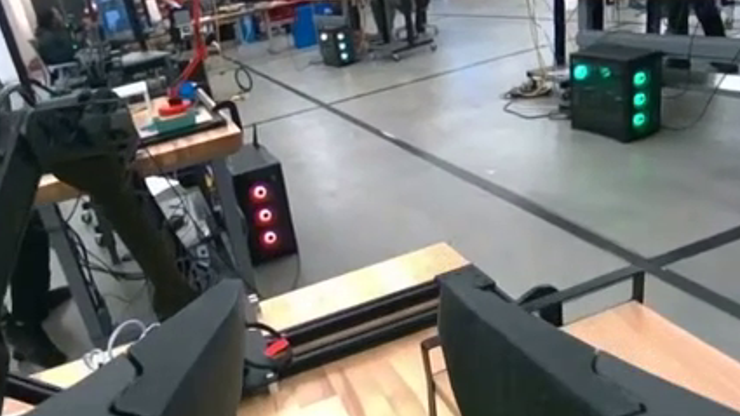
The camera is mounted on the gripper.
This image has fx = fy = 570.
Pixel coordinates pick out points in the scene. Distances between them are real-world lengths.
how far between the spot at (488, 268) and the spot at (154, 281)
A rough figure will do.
2.0 m
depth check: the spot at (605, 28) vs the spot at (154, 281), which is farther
the spot at (605, 28)
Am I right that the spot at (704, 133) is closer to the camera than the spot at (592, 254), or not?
nope
